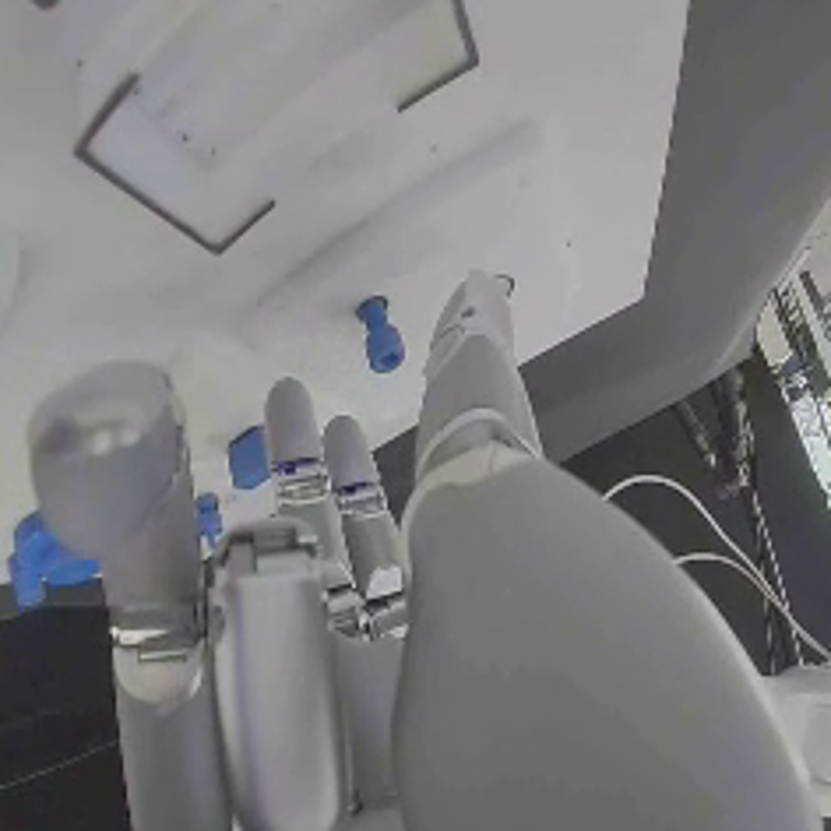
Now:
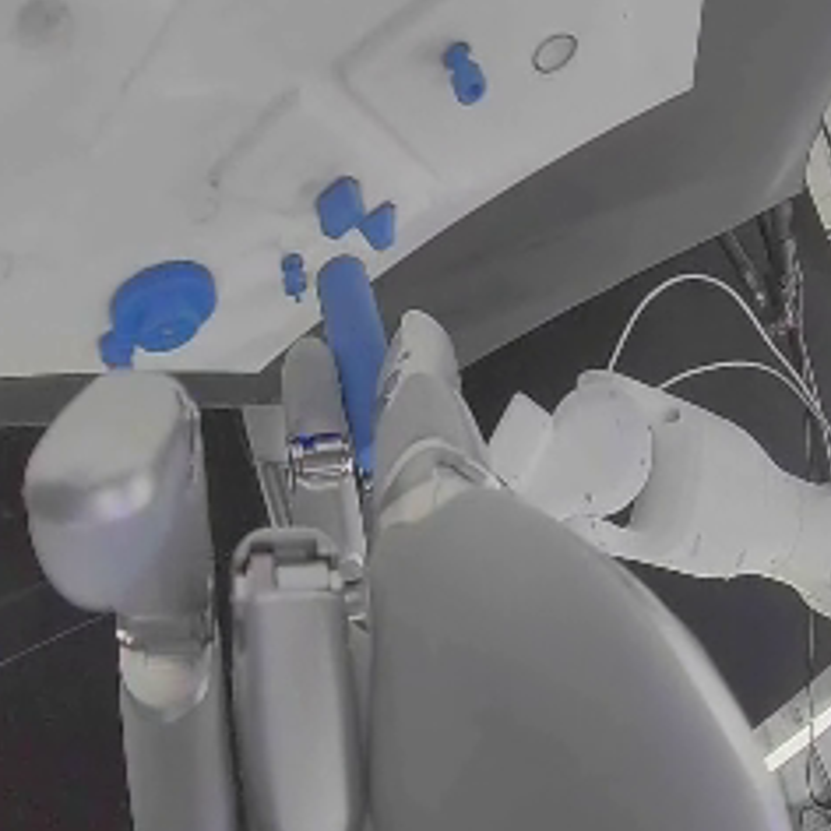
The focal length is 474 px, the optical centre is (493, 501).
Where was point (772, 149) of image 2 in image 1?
[724, 328]
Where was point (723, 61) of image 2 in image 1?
[676, 265]
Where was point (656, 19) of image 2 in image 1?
[605, 239]
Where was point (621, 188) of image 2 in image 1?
[568, 388]
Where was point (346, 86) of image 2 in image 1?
[246, 344]
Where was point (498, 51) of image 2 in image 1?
[422, 295]
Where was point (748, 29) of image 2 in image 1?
[703, 233]
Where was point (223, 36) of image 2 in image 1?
[91, 306]
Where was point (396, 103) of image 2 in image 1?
[307, 356]
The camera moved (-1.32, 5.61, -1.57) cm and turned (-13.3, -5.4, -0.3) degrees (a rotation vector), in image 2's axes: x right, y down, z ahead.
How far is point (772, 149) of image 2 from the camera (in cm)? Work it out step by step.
In image 1: (724, 328)
Lens distortion: too large to triangulate
Depth ≈ 38.5 cm
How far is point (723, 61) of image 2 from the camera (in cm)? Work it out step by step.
In image 1: (676, 265)
Lens distortion: too large to triangulate
Depth ≈ 23.1 cm
